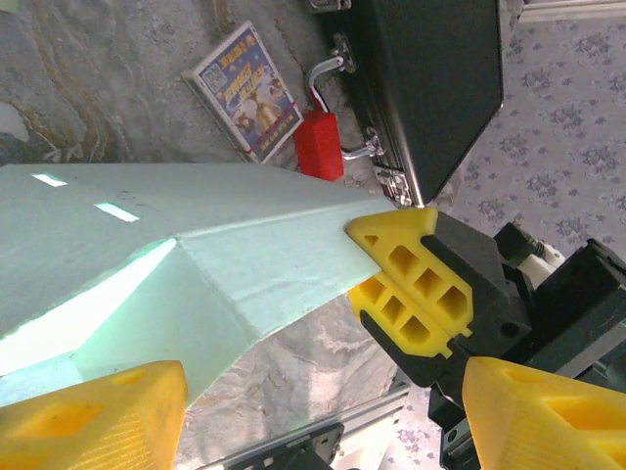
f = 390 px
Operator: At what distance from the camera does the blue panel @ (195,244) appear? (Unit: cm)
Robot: 11.0 cm
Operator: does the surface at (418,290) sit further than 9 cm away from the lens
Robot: yep
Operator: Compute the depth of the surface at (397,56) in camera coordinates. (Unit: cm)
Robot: 31.6 cm
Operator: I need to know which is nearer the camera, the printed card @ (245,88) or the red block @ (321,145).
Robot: the printed card
